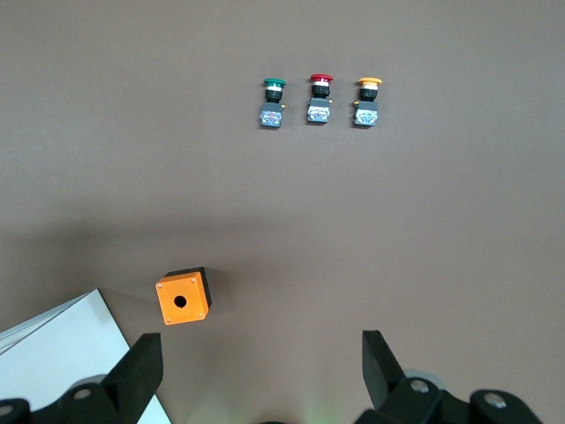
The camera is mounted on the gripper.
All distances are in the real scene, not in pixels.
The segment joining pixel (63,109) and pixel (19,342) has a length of 39.1 cm.
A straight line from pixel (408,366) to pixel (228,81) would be 64.1 cm long.
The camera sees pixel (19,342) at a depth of 44.3 cm.
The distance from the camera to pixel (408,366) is 67.6 cm.
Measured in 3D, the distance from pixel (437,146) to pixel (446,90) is 9.6 cm.
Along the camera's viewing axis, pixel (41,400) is 44.0 cm out.
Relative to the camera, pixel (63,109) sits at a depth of 60.3 cm.
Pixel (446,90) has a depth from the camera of 59.4 cm.
